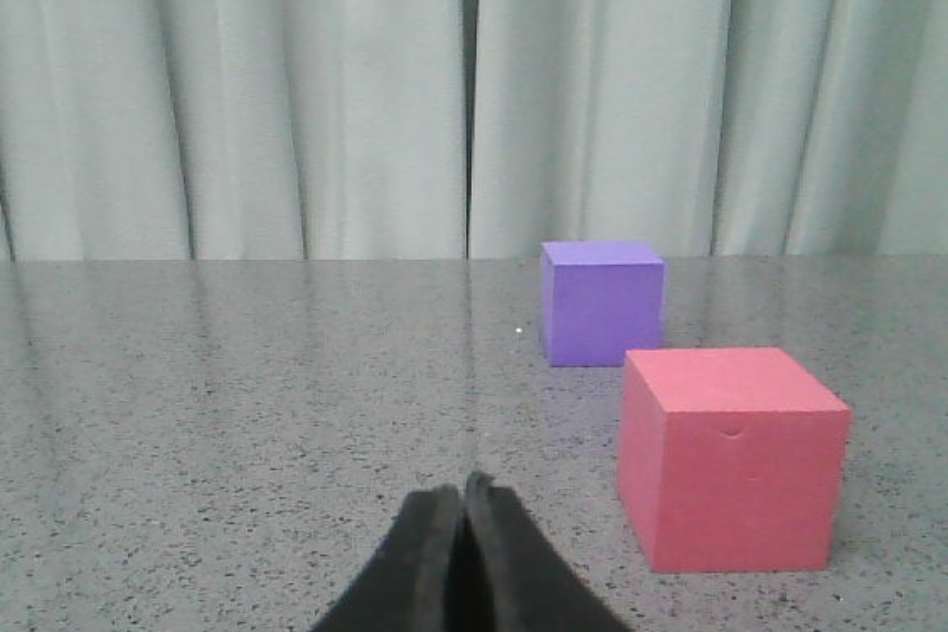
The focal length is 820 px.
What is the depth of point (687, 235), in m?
0.709
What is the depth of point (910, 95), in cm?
69.0
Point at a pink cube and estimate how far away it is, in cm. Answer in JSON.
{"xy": [733, 435], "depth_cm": 26.6}
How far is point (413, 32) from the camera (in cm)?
65.7
